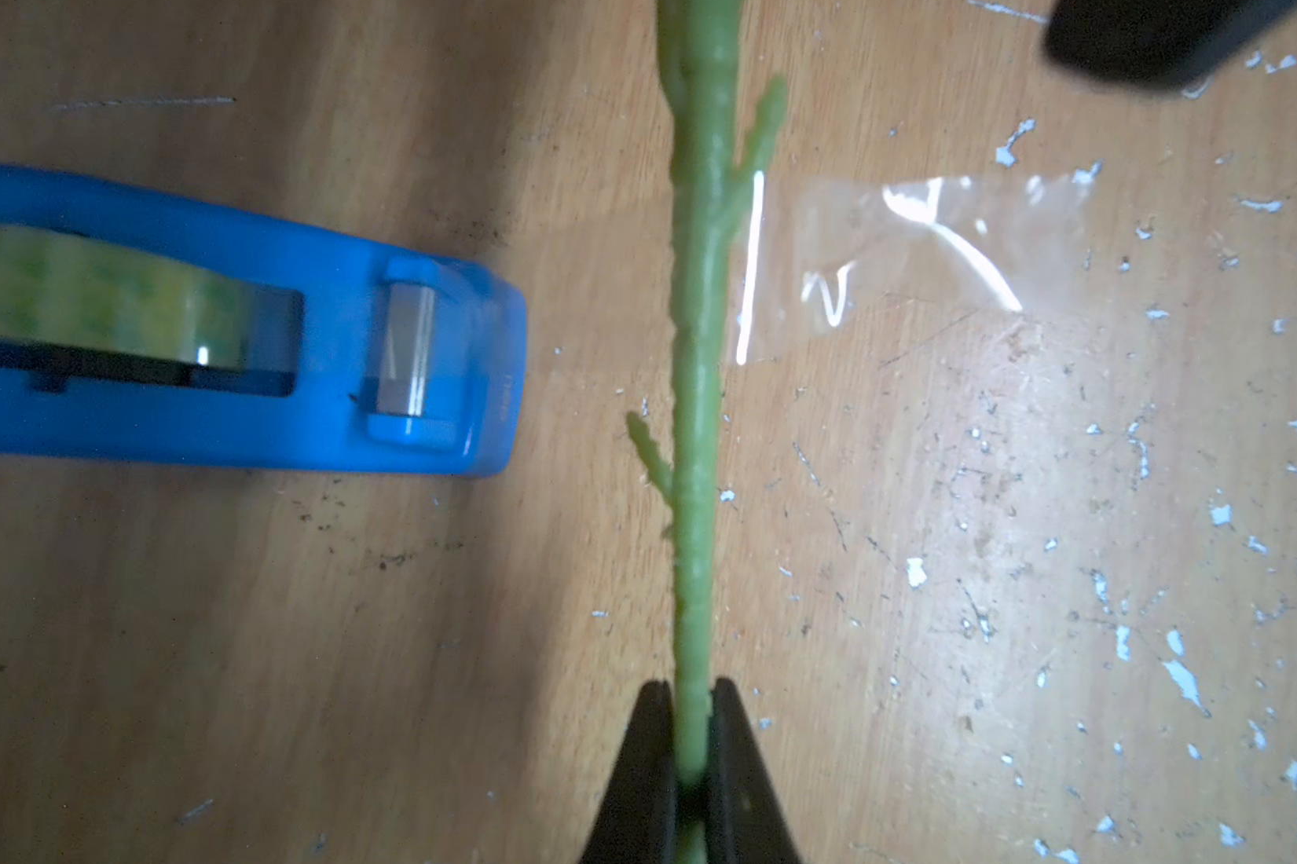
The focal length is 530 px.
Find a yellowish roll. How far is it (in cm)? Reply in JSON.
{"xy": [61, 290], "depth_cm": 8.9}
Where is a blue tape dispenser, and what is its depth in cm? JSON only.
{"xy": [124, 322], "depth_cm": 9.4}
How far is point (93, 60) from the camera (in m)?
0.15
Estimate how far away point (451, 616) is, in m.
0.14
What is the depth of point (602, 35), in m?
0.16
